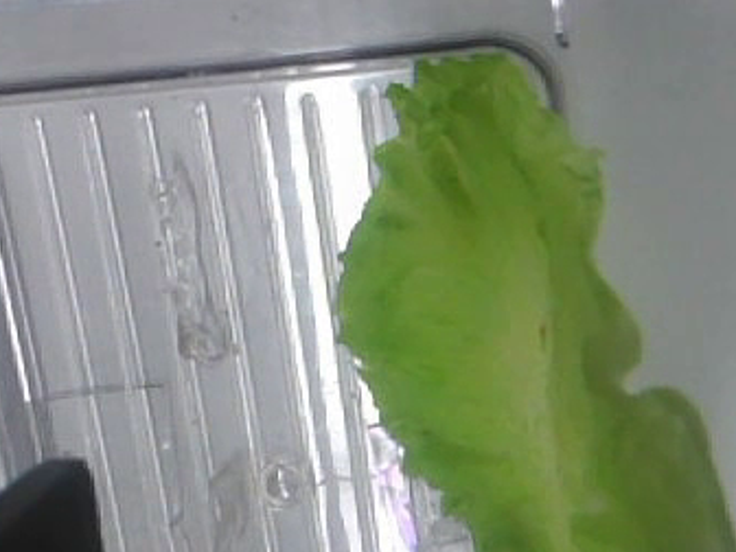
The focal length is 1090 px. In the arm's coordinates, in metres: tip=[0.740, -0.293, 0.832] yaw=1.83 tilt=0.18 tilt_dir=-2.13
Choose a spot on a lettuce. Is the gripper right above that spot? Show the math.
Lettuce: at (513, 410)
Spot straight below the gripper: (501, 319)
Error right in the picture ≈ 0.002 m
Error up in the picture ≈ -0.018 m
Picture right, in the arm's axes = (cos(yaw), sin(yaw)) = (cos(1.83), sin(1.83)) = (-0.256, 0.967)
Picture up, in the arm's axes = (-sin(yaw), cos(yaw)) = (-0.967, -0.256)
Move = error right × picture right + error up × picture up = 0.002 × (-0.256, 0.967) + (-0.018) × (-0.967, -0.256) = (0.017, 0.007) m
New position = tip + move = (0.740, -0.293) + (0.017, 0.007) = (0.757, -0.286) m
Length of the move = √(0.017² + 0.007²) = 0.018 m
Lined up (within 0.02 m)? 0.018 < 0.02, so yes
